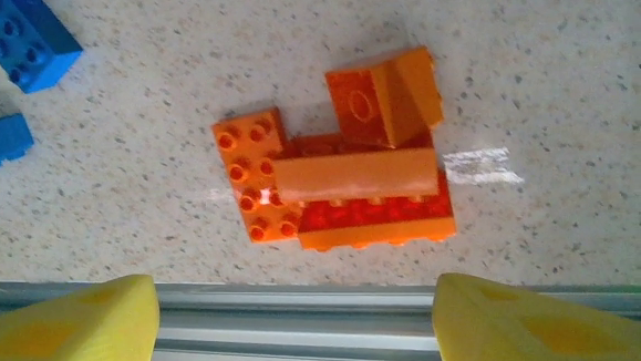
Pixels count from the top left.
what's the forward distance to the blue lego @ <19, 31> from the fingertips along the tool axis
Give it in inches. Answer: 5.3
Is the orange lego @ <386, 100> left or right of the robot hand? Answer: right
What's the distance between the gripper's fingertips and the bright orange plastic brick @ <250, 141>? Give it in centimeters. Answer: 10.9
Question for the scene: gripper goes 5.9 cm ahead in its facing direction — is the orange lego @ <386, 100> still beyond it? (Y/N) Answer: Y.
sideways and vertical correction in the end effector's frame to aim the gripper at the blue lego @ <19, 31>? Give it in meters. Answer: 0.128 left, 0.027 up
